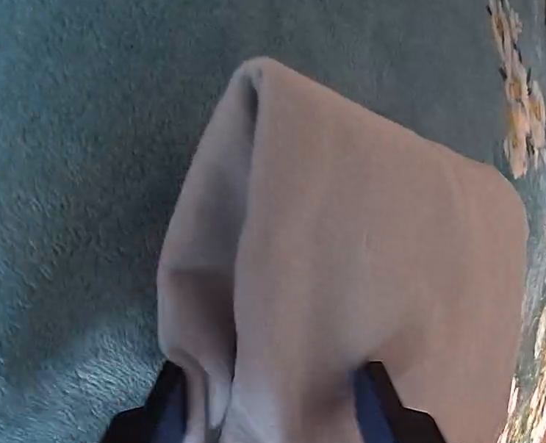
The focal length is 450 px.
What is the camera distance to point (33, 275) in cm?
8.6

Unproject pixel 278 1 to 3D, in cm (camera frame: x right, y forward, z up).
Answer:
(0.2, 13.0, 6.9)

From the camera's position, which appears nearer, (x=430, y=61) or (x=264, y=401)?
(x=264, y=401)

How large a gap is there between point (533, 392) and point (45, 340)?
0.77 metres

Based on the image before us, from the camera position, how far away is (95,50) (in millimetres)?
88

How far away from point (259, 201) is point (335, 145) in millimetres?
27

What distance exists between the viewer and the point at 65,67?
84 millimetres

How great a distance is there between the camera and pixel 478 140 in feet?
0.91

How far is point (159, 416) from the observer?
0.08 m

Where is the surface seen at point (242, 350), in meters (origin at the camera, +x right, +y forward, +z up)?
(-0.007, 0.102, -0.030)

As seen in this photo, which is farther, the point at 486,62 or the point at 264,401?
the point at 486,62

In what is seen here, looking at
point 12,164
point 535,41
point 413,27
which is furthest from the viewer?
point 535,41

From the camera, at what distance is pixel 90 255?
0.10 metres

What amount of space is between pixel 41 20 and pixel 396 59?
15.5 cm

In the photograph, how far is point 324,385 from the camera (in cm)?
11.2

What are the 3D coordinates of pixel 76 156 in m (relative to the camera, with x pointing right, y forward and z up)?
(-0.042, 0.089, 0.014)

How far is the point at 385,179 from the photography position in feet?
0.40

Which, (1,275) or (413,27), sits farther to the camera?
(413,27)

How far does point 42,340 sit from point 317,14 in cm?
13.1

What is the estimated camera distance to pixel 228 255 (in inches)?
4.22

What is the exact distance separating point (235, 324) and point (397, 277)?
0.05 m

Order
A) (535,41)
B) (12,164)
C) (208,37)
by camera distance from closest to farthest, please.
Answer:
(12,164) < (208,37) < (535,41)
